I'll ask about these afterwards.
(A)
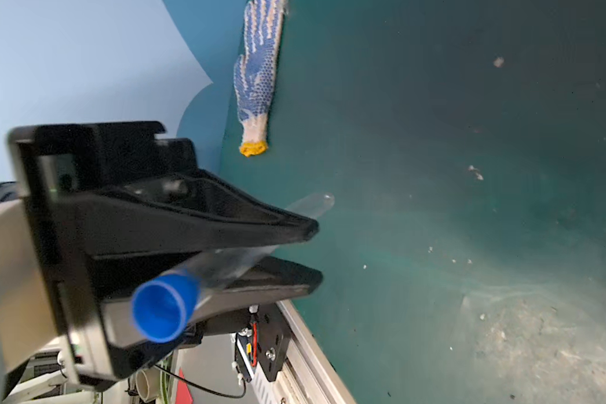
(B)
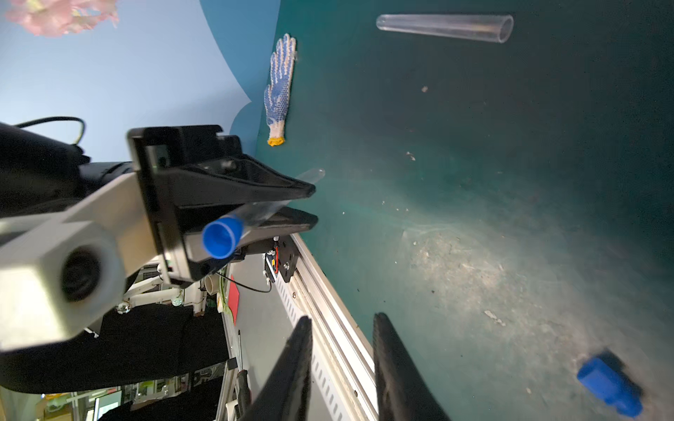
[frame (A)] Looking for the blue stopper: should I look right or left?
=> left
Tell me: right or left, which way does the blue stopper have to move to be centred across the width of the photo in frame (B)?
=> right
